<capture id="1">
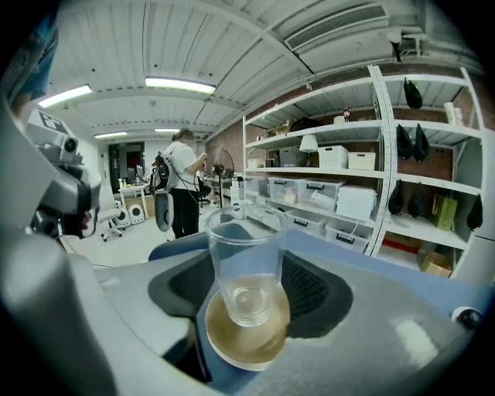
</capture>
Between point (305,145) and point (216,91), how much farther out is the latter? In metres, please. 0.97 m.
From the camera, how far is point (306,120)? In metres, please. 1.04 m.
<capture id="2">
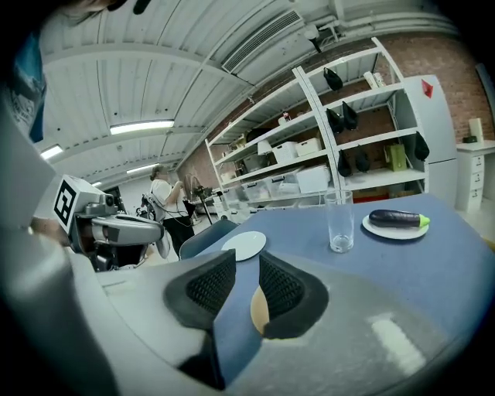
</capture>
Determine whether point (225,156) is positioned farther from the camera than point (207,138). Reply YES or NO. NO.
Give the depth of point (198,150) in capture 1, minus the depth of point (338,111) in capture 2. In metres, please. 4.14 m.
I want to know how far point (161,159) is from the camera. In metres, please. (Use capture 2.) 3.82 m.
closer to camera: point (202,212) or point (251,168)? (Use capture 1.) Point (251,168).
